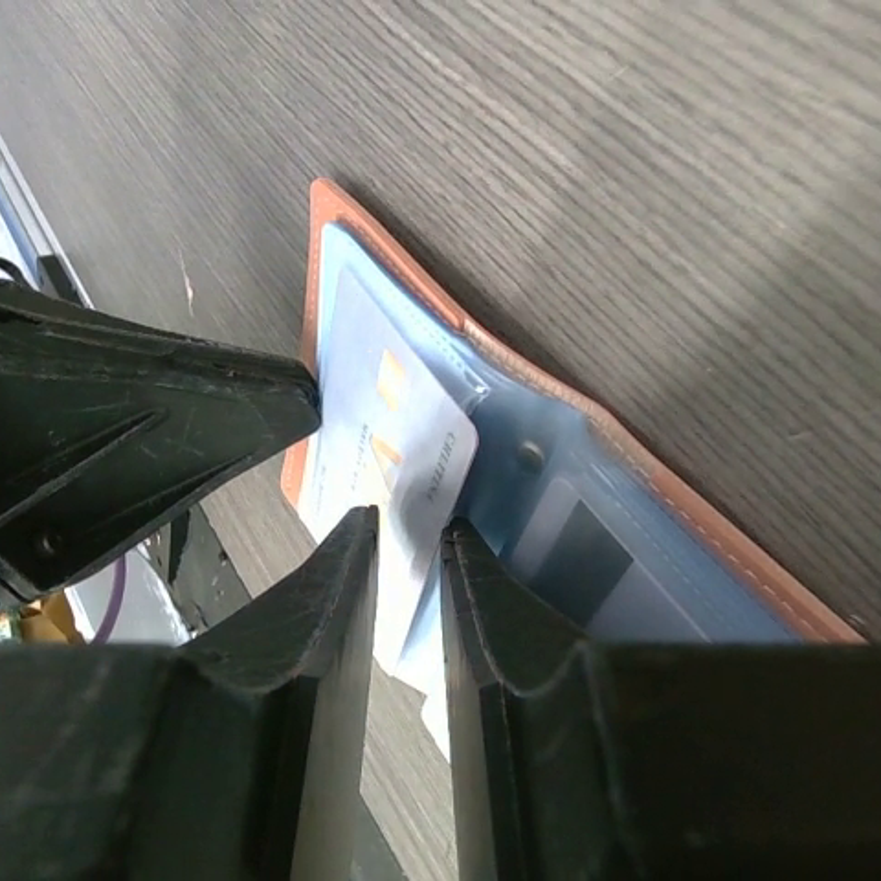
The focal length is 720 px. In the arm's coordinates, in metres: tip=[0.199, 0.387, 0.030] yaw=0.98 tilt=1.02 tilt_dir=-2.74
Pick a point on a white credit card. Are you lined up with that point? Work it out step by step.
White credit card: pixel (393, 448)
Going straight down, the gripper lands at: (413, 523)
Error right in the image ≈ -0.007 m
Error up in the image ≈ 0.014 m
Image right, in the arm's axes = (cos(yaw), sin(yaw)) = (cos(0.98), sin(0.98)) = (0.557, 0.830)
Image up, in the arm's axes = (-sin(yaw), cos(yaw)) = (-0.830, 0.557)
Move = error right × image right + error up × image up = -0.007 × (0.557, 0.830) + 0.014 × (-0.830, 0.557) = (-0.016, 0.002) m
New position = tip + move = (0.199, 0.387) + (-0.016, 0.002) = (0.183, 0.389) m
Length of the move = √((-0.016)² + 0.002²) = 0.016 m
Lined up (within 0.02 m)? 0.016 < 0.02, so yes
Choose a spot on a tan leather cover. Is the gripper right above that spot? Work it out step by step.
Tan leather cover: pixel (333, 206)
Going straight down, the gripper lands at: (413, 523)
Error right in the image ≈ -0.038 m
Error up in the image ≈ 0.061 m
Image right, in the arm's axes = (cos(yaw), sin(yaw)) = (cos(0.98), sin(0.98)) = (0.557, 0.830)
Image up, in the arm's axes = (-sin(yaw), cos(yaw)) = (-0.830, 0.557)
Move = error right × image right + error up × image up = -0.038 × (0.557, 0.830) + 0.061 × (-0.830, 0.557) = (-0.072, 0.002) m
New position = tip + move = (0.199, 0.387) + (-0.072, 0.002) = (0.127, 0.389) m
Length of the move = √((-0.072)² + 0.002²) = 0.072 m
Lined up (within 0.02 m)? 0.072 ≥ 0.02, so no
